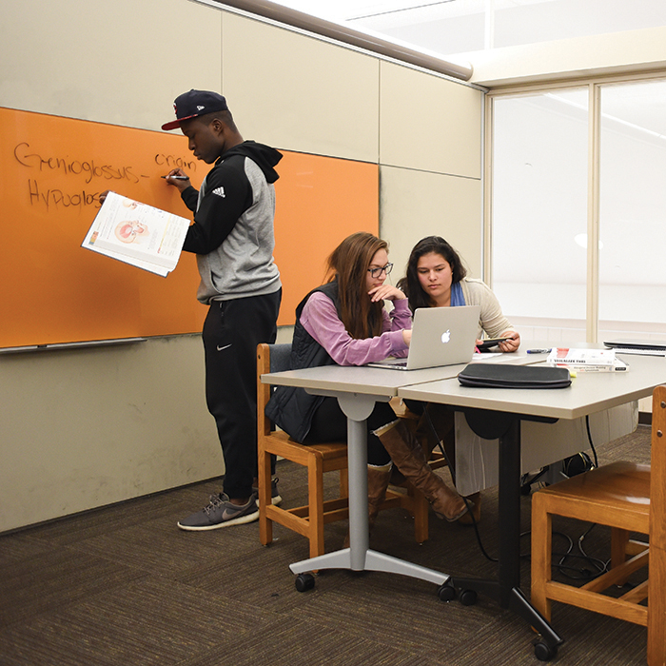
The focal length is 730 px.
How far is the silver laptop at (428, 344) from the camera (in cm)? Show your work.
Edge pixels: (369, 364), (471, 360)
Physical size ≈ 35.4 cm
Apparent size = √((471 − 369)² + (364 − 360)²) = 102 px
Distance from the camera = focal length × physical size / apparent size = 730 × 35.4 / 102 = 253.4 cm
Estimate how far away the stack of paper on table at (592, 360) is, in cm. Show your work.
Edge pixels: (547, 362), (627, 365)
Physical size ≈ 27.8 cm
Apparent size = √((627 − 547)² + (365 − 362)²) = 80 px
Distance from the camera = focal length × physical size / apparent size = 730 × 27.8 / 80 = 253.7 cm
